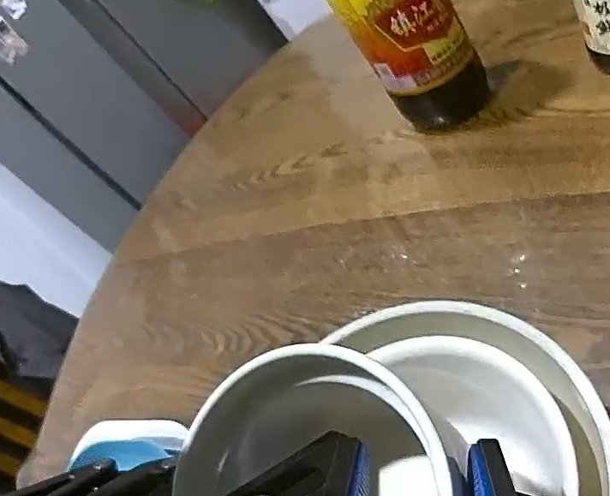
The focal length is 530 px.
> is the large white bowl at (x=581, y=409) behind pixel (x=505, y=481) depth-wise
(yes/no)
Yes.
> I need to know: is pixel (x=243, y=59) over 600 mm from the camera? (yes/no)
Yes.
> Can you tell how much farther the camera is from pixel (x=577, y=276) than from pixel (x=108, y=469)?
Estimated 59 mm.
> I'd like to know which is nearer the camera: pixel (x=38, y=156) or pixel (x=146, y=453).
Closer: pixel (x=146, y=453)
> Please estimate how far pixel (x=505, y=481) lies from the large white bowl at (x=581, y=409).
Close to 52 mm.
